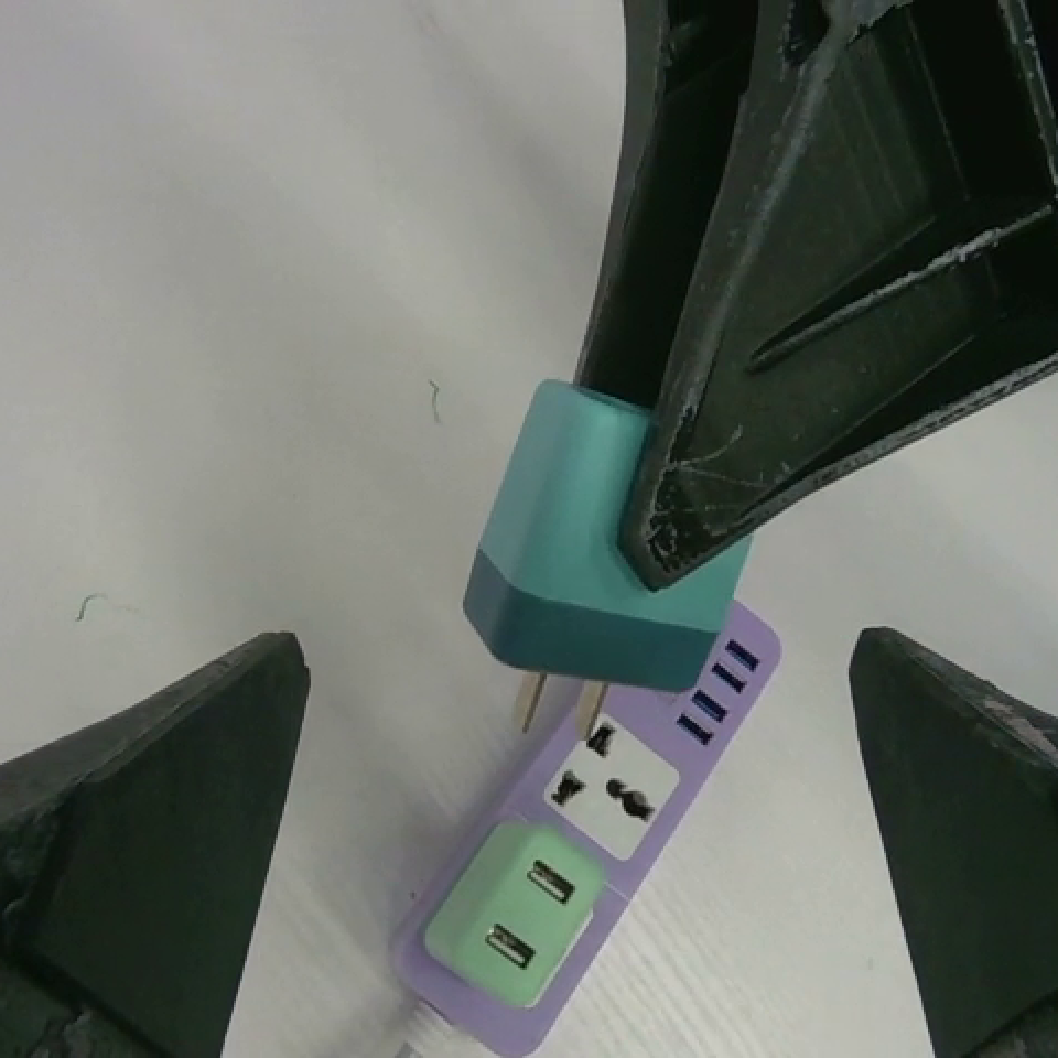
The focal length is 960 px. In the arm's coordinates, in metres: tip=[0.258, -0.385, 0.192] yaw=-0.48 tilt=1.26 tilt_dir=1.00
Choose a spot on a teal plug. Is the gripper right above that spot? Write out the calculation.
Teal plug: pixel (565, 616)
Going straight down, the gripper lands at: (569, 659)
Gap right in the picture ≈ -0.002 m
Gap up in the picture ≈ 0.006 m
Picture right, in the arm's axes = (cos(yaw), sin(yaw)) = (cos(-0.48), sin(-0.48)) = (0.887, -0.462)
Picture up, in the arm's axes = (-sin(yaw), cos(yaw)) = (0.462, 0.887)
Move = gap right × picture right + gap up × picture up = -0.002 × (0.887, -0.462) + 0.006 × (0.462, 0.887) = (0.001, 0.006) m
New position = tip + move = (0.258, -0.385) + (0.001, 0.006) = (0.259, -0.379) m
Distance to move = √(0.001² + 0.006²) = 0.006 m
Lined up (within 0.02 m)? 0.006 < 0.02, so yes
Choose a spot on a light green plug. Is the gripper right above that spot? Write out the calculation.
Light green plug: pixel (508, 924)
Going straight down, the gripper lands at: (569, 659)
Gap right in the picture ≈ 0.011 m (as if seen from straight overhead; perspective puts the point's pixel left of the landing spot)
Gap up in the picture ≈ -0.042 m
Picture right, in the arm's axes = (cos(yaw), sin(yaw)) = (cos(-0.48), sin(-0.48)) = (0.887, -0.462)
Picture up, in the arm's axes = (-sin(yaw), cos(yaw)) = (0.462, 0.887)
Move = gap right × picture right + gap up × picture up = 0.011 × (0.887, -0.462) + (-0.042) × (0.462, 0.887) = (-0.010, -0.042) m
New position = tip + move = (0.258, -0.385) + (-0.010, -0.042) = (0.248, -0.427) m
Distance to move = √((-0.010)² + (-0.042)²) = 0.043 m
Lined up (within 0.02 m)? 0.043 ≥ 0.02, so no
